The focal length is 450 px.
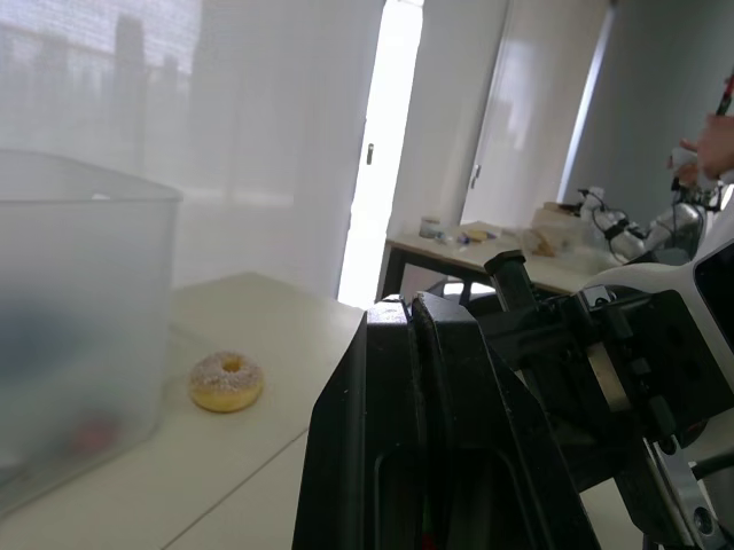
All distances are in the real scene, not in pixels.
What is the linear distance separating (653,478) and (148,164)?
2.776ft

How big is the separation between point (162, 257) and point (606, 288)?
33.9cm

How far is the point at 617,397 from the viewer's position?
0.412 ft

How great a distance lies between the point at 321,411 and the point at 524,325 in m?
0.09

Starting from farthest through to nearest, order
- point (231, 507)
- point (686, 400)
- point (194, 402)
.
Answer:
point (194, 402), point (231, 507), point (686, 400)

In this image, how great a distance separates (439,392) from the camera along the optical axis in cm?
6.3

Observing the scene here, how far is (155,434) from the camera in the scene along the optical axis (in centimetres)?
40.9

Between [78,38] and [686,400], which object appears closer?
[686,400]

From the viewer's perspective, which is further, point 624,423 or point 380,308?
point 624,423

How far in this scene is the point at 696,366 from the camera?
12.0 cm

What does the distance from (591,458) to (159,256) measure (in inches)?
13.55

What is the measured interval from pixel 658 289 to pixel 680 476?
0.169 feet

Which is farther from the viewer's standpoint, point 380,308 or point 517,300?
point 517,300

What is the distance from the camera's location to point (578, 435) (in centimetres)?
13.0

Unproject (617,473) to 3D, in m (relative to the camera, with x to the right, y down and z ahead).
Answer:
(0.072, 0.057, 0.128)

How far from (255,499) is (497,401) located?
35.5cm

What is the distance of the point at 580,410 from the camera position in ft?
0.43

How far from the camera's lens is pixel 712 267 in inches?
4.76

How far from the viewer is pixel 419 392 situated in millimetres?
65

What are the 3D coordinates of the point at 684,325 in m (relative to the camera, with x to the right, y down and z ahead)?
(0.087, 0.014, 0.123)

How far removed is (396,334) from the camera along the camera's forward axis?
75 millimetres

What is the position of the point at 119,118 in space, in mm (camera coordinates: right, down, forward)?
(-400, -254, 721)

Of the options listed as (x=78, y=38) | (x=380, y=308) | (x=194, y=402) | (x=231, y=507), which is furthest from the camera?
(x=78, y=38)
